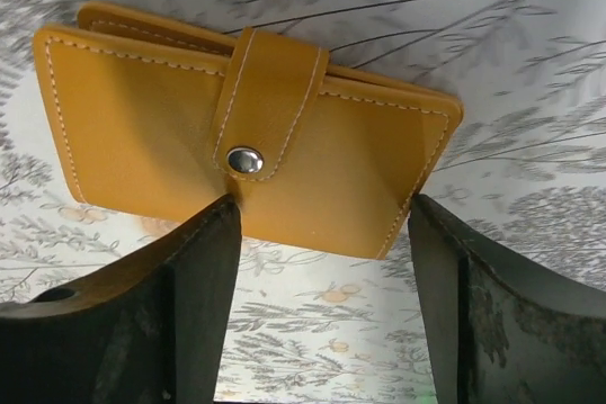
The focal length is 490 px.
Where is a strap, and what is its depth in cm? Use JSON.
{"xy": [277, 65], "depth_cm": 11.7}
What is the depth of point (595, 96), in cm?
13.1
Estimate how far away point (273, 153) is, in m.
0.134
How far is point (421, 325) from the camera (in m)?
0.245
